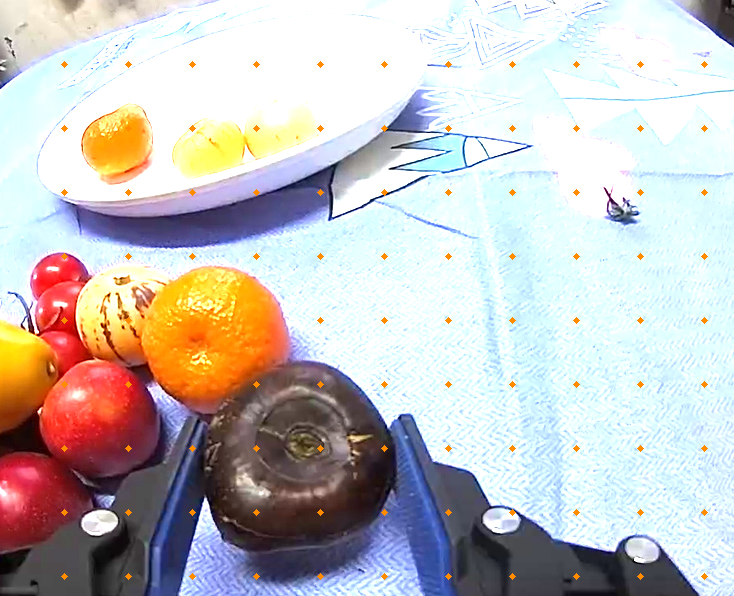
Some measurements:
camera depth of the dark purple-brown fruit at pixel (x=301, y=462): 105 millimetres.
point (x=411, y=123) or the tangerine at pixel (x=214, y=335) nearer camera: The tangerine at pixel (x=214, y=335).
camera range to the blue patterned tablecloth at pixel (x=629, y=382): 144 millimetres.
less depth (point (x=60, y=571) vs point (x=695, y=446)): Point (x=60, y=571).
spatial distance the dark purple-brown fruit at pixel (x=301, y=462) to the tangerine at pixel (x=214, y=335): 49 millimetres.
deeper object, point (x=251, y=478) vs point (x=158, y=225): Point (x=158, y=225).
